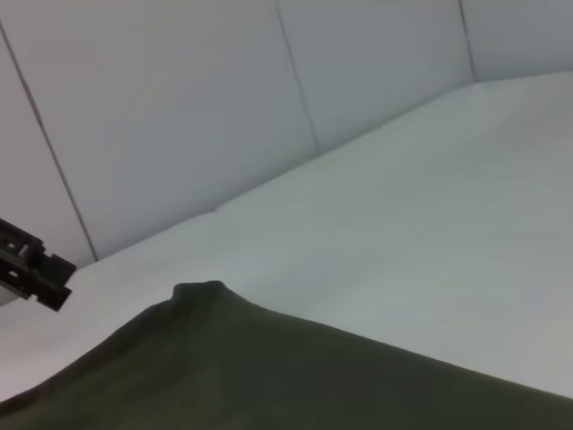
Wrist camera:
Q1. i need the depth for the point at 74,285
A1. 784 mm

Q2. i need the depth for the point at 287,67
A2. 1017 mm

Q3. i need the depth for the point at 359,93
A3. 1102 mm

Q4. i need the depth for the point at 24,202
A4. 820 mm

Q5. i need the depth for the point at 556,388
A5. 344 mm

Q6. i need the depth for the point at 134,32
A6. 877 mm

